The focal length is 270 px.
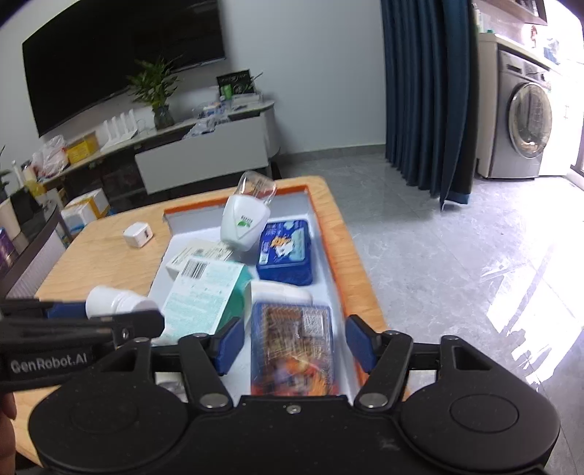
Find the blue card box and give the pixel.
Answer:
(292, 353)

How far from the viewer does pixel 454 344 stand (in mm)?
78

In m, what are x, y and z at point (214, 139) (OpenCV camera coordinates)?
(-0.338, -0.500, 1.068)

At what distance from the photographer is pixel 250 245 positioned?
31.6 centimetres

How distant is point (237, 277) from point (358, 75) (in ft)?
5.256

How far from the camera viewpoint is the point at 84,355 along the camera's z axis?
7.8 centimetres

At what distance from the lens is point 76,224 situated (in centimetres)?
100.3

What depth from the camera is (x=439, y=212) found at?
3.555 feet

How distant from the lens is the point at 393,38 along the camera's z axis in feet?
3.337

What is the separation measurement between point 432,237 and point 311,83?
43.47 inches

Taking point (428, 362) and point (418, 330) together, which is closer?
point (428, 362)

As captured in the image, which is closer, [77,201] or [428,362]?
[428,362]

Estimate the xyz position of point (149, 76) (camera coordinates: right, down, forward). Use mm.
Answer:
(-714, -893, 1004)

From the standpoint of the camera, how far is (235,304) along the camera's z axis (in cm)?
23.9

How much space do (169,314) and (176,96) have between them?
1.554 m

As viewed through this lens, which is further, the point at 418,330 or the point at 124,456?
the point at 418,330

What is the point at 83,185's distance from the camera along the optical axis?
46.03 inches

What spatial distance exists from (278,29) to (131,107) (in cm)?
96.3
